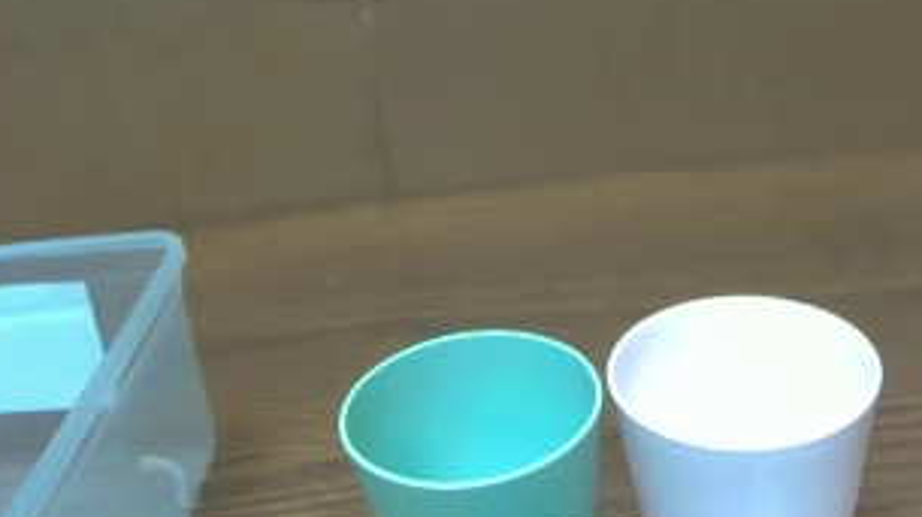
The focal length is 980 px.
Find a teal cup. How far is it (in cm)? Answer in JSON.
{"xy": [470, 415], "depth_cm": 33.2}
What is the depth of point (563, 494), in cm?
27.2
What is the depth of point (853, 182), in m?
0.56
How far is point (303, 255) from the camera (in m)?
0.59
